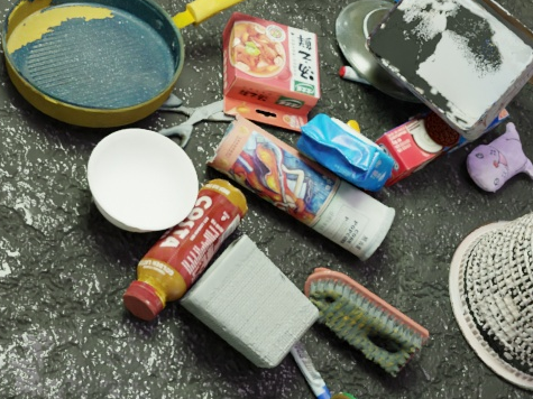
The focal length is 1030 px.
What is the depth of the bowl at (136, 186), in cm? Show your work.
Edges: (87, 181), (199, 181)
Real size ≈ 11.9 cm
Size in the image = 199 - 87 = 112 px
Distance = focal length · real size / size in the image = 1030 · 11.9 / 112 = 109.4 cm
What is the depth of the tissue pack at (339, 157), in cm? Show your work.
Edges: (304, 124), (388, 179)
Real size ≈ 11.6 cm
Size in the image = √((388 - 304)² + (179 - 124)²) = 100 px
Distance = focal length · real size / size in the image = 1030 · 11.6 / 100 = 119.5 cm
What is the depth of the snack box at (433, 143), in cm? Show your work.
Edges: (385, 182), (508, 113)
Real size ≈ 18.0 cm
Size in the image = √((508 - 385)² + (182 - 113)²) = 141 px
Distance = focal length · real size / size in the image = 1030 · 18.0 / 141 = 131.5 cm
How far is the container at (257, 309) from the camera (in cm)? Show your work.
Edges: (209, 265), (298, 342)
Real size ≈ 12.1 cm
Size in the image = √((298 - 209)² + (342 - 265)²) = 118 px
Distance = focal length · real size / size in the image = 1030 · 12.1 / 118 = 105.6 cm
